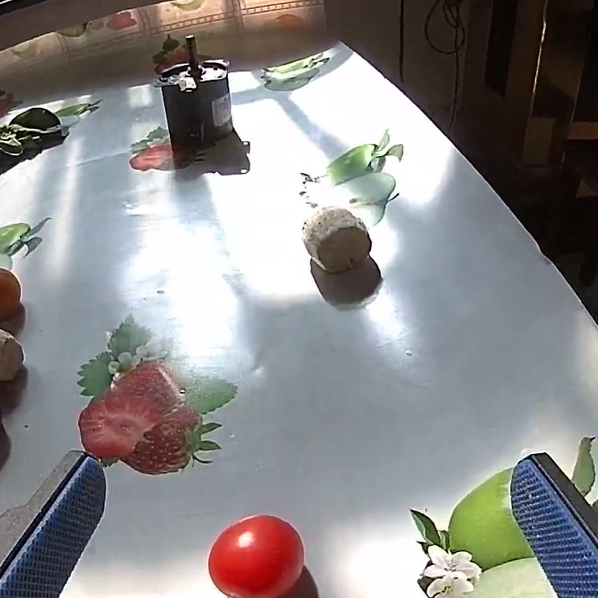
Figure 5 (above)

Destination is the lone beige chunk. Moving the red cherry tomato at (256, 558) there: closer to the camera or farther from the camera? Farther.
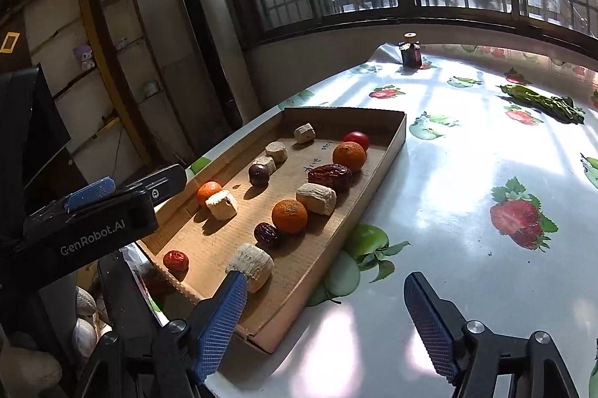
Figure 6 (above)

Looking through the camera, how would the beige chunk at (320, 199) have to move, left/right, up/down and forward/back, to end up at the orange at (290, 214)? 2.5 cm left, 1.3 cm down, 0.9 cm back.
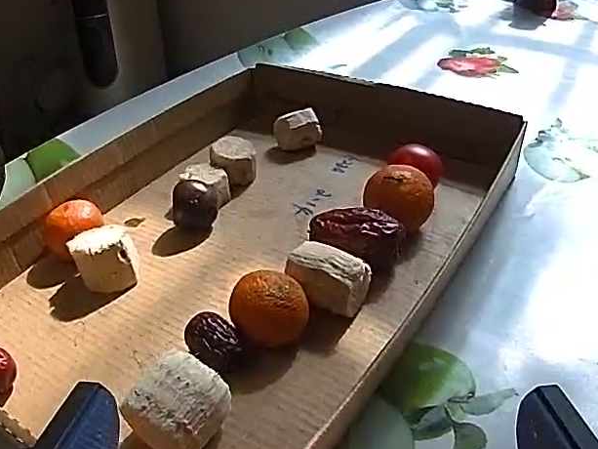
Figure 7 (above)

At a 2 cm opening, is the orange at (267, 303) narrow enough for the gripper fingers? No.
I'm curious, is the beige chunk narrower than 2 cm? No.
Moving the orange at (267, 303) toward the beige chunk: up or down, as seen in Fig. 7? Down.
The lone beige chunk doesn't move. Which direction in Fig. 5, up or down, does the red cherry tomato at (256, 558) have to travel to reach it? Up.
